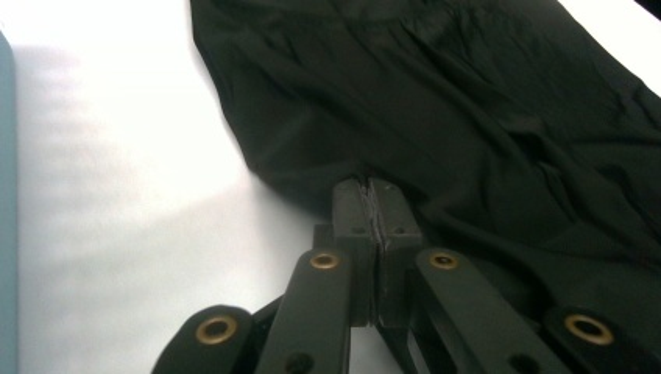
Say the depth of the spot at <17, 256>.
A) 5.3 inches
B) 3.4 inches
A)

How far away does the black trousers at <468, 117> sit from the point where this was shot?
A) 5.6 inches
B) 8.6 inches
B)

Range to the spot at <449, 186>?
A) 72.7 inches
B) 15.9 inches
C) 7.4 inches
D) 34.0 inches
C)

depth of the spot at <440, 276>
A) 5.9 inches
B) 3.9 inches
C) 1.7 inches
D) 2.6 inches
D)

The spot at <423, 222> is how far from the camera?
A) 13.0 inches
B) 6.9 inches
B)

Do you think the spot at <613, 84> or the spot at <455, 243> is closer to the camera?
A) the spot at <613, 84>
B) the spot at <455, 243>
B)

Tell me the distance between the camera and the spot at <605, 66>.
A) 26.1 inches
B) 12.4 inches
B)

So how far is the black trousers at <468, 117> from the spot at <449, 186>?
A) 2.3 inches
B) 1.3 inches
A)

